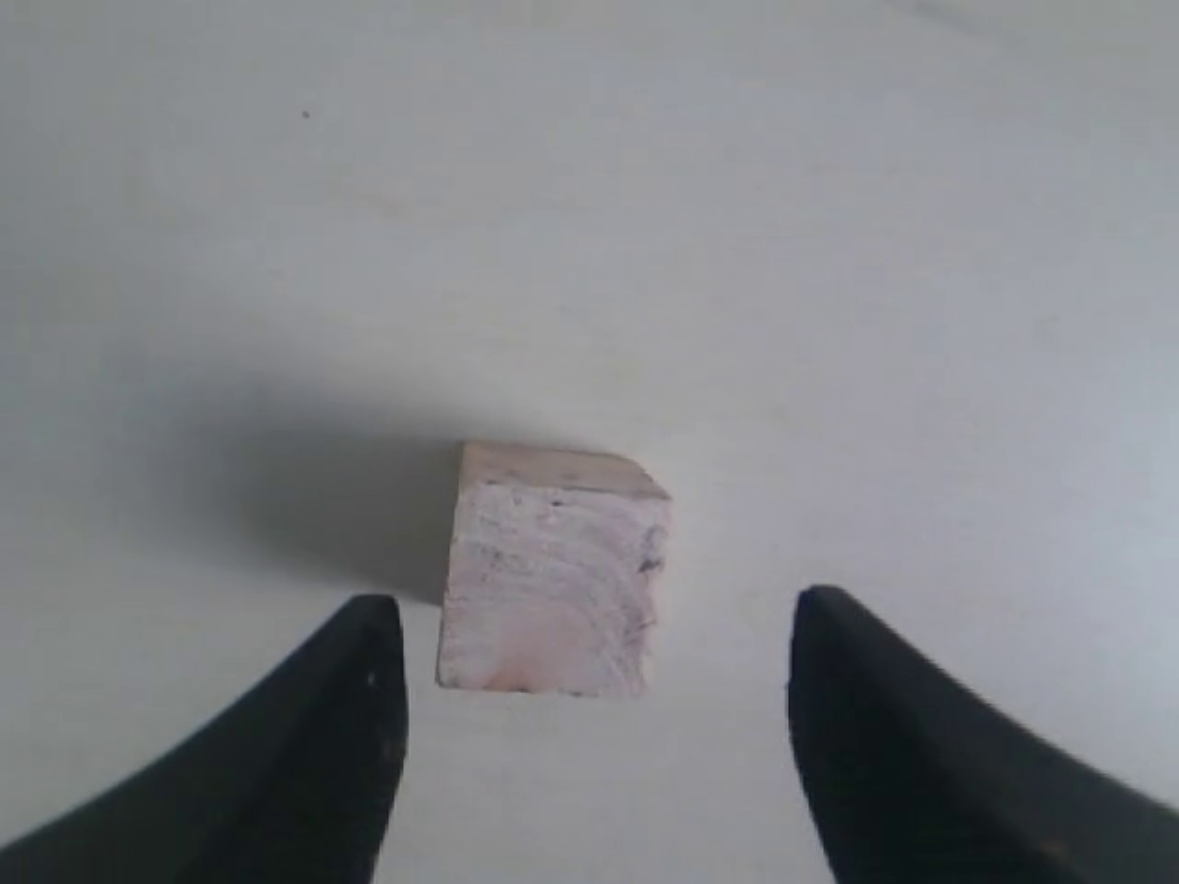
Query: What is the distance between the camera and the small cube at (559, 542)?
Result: 16.0 centimeters
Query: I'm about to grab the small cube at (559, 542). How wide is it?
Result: 3.6 centimeters
